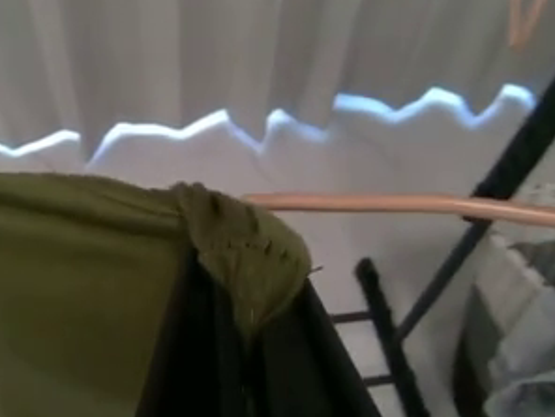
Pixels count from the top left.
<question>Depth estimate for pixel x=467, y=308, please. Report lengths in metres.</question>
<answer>1.12 meters</answer>
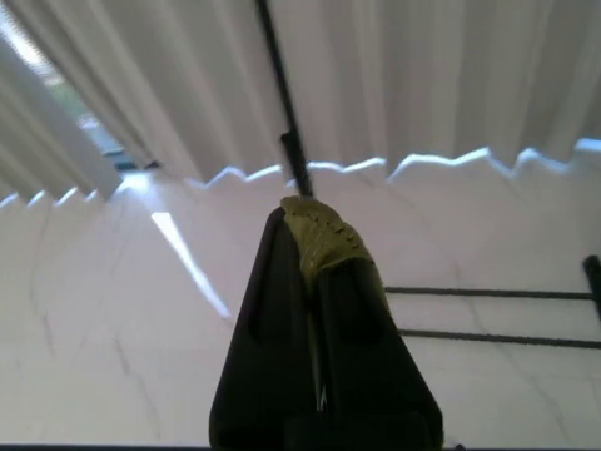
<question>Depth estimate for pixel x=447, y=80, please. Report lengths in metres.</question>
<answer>1.35 meters</answer>
